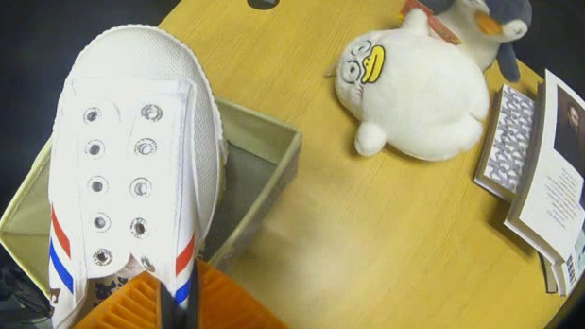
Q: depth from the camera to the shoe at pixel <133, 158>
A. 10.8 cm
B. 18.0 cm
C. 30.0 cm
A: A
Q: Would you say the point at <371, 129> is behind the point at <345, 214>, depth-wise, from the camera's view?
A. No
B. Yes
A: A
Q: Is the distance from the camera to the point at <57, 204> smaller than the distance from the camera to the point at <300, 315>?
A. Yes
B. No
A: A
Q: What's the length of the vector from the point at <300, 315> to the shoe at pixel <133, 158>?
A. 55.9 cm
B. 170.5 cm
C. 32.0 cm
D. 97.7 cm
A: C
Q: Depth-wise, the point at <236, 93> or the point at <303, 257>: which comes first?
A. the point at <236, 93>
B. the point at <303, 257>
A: B
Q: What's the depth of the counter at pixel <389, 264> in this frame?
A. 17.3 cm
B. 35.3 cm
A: B
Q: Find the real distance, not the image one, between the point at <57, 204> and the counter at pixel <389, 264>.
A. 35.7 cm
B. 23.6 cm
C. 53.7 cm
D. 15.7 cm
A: A
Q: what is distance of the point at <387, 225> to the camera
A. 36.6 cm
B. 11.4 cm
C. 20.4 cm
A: A
